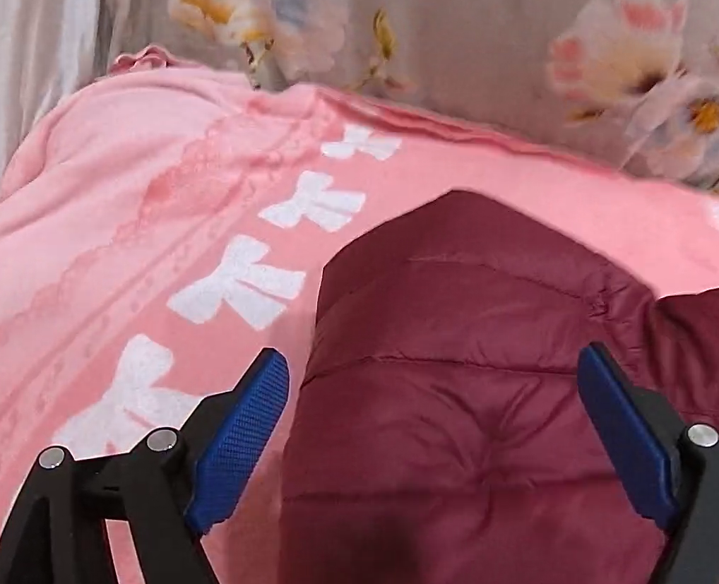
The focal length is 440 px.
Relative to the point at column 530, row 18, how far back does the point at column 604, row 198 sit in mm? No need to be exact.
around 77 mm
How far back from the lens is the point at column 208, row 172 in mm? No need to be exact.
around 446 mm
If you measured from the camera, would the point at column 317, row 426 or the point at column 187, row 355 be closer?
the point at column 317, row 426
